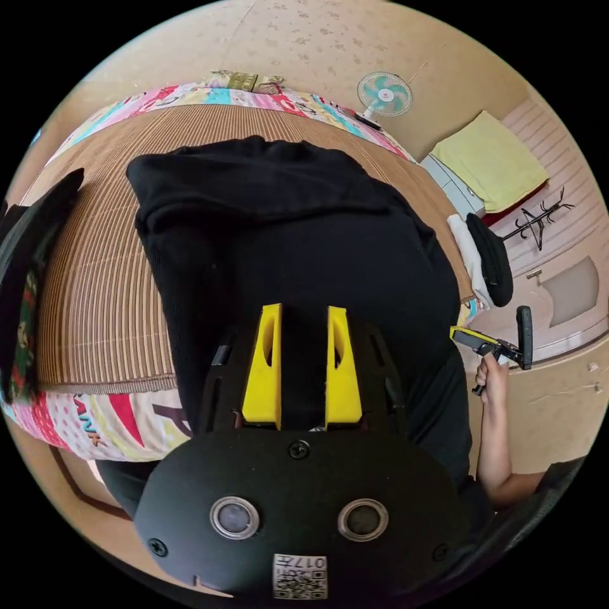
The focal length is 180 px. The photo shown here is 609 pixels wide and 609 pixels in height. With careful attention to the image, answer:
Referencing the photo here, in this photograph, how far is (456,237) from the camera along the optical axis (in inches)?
24.01

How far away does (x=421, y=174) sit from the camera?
78.3 cm

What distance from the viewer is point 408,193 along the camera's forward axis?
1.931 ft

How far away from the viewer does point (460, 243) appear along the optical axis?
1.941 ft

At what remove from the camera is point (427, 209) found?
0.600 m

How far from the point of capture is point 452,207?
0.773 m

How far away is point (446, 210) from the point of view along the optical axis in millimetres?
703

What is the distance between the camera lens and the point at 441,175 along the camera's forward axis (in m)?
1.344
